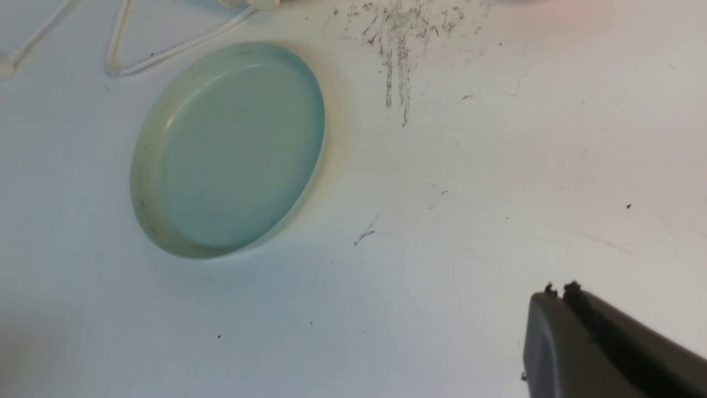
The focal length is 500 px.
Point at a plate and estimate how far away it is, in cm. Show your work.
Position in the image: (232, 139)
Edge pixels: (175, 254), (279, 46)
Apparent size = sqrt((279 - 175)^2 + (254 - 46)^2) = 233 px
True size: about 18.4 cm
Distance = focal length * true size / apparent size = 500 * 18.4 / 233 = 39.5 cm
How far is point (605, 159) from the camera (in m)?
0.30
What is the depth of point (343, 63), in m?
0.40
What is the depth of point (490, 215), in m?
0.31
